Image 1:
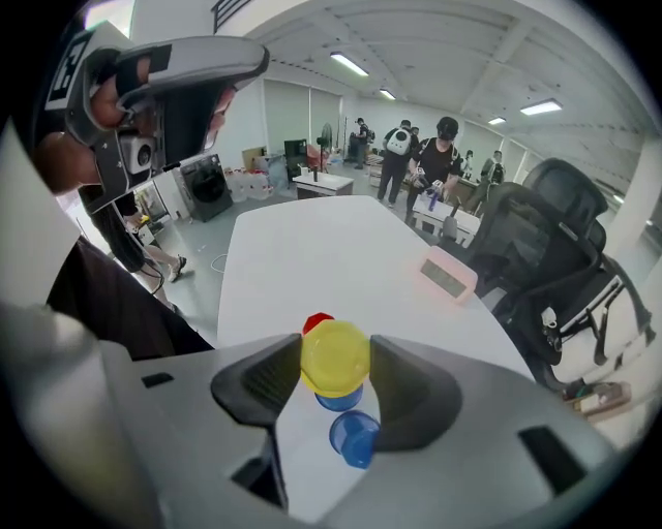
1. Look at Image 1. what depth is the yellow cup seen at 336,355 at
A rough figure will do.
4 inches.
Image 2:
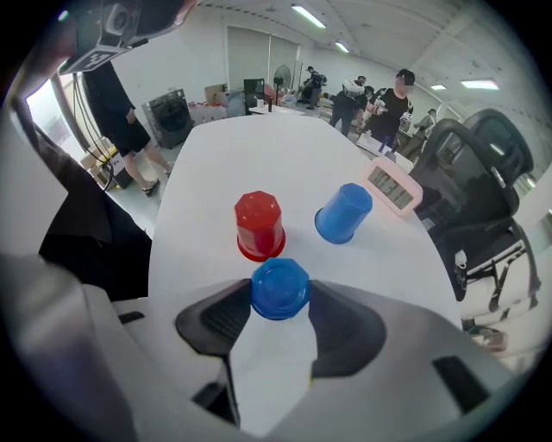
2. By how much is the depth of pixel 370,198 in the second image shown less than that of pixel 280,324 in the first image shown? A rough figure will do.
5 inches.
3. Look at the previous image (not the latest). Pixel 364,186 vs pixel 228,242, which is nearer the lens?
Pixel 228,242.
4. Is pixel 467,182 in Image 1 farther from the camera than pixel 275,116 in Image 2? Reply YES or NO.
YES.
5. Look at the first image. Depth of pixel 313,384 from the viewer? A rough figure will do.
4 inches.
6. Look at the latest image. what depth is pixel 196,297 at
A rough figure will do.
5 inches.
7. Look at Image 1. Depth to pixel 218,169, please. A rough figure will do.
69 inches.
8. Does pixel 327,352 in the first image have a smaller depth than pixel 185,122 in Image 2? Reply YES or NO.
YES.
